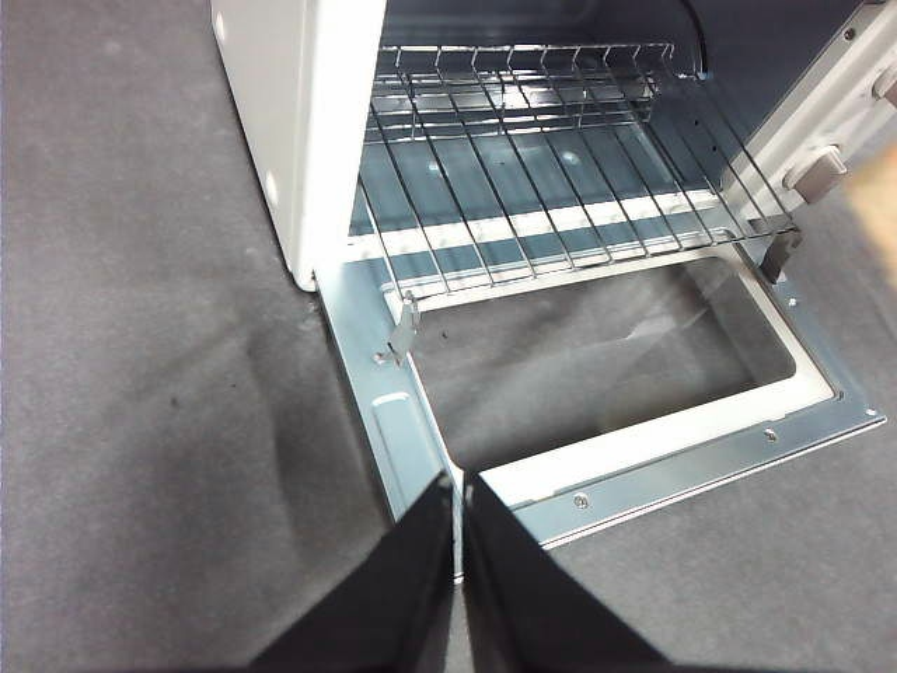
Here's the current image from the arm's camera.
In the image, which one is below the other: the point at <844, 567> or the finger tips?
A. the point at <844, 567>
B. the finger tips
A
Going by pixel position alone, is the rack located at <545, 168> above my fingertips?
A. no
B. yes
B
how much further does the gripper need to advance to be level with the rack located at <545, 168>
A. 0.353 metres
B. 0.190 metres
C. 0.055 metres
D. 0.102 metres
A
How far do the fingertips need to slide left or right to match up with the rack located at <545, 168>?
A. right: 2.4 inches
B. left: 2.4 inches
A
